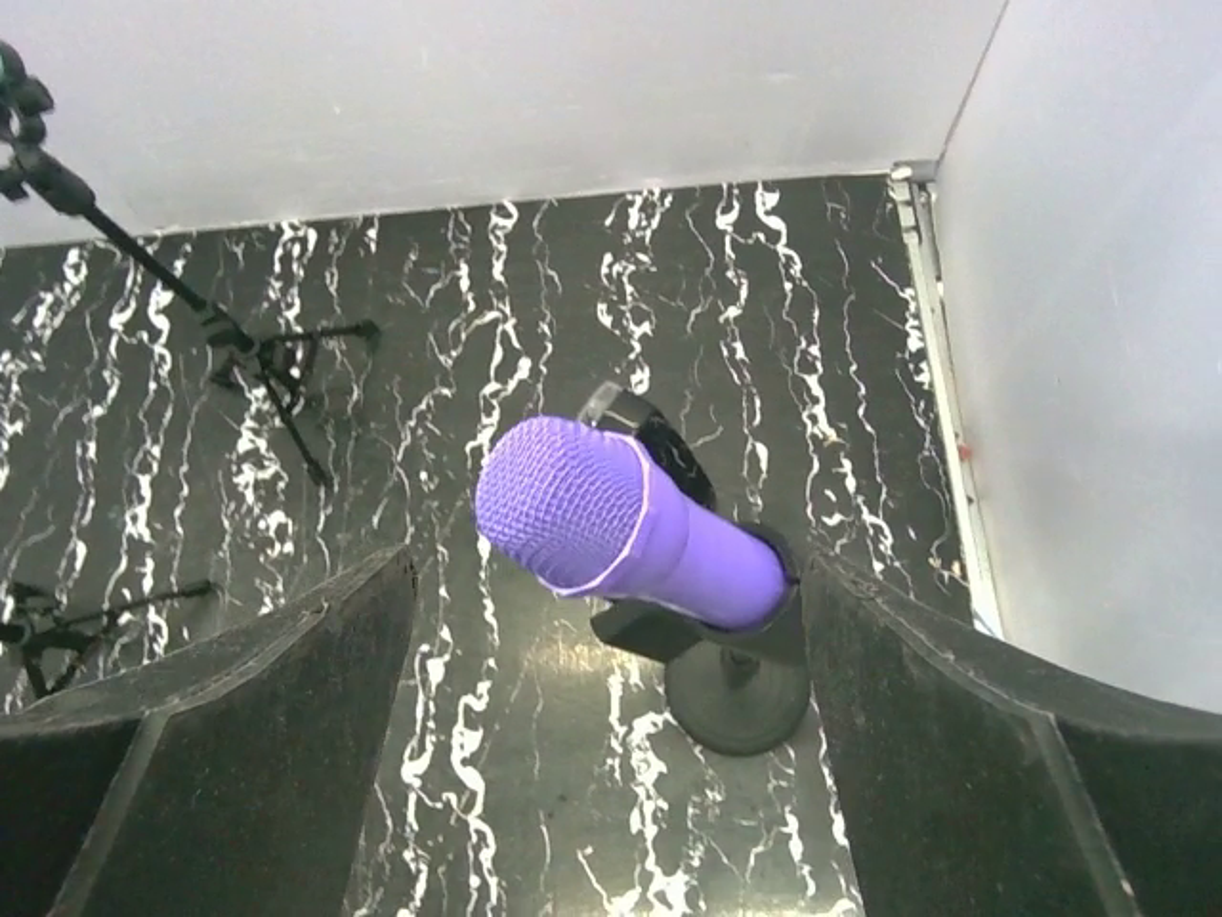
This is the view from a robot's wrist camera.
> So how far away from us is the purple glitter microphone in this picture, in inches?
7.8
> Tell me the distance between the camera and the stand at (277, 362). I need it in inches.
26.4
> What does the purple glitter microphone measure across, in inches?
1.6
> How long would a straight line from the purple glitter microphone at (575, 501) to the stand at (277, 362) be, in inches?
22.2
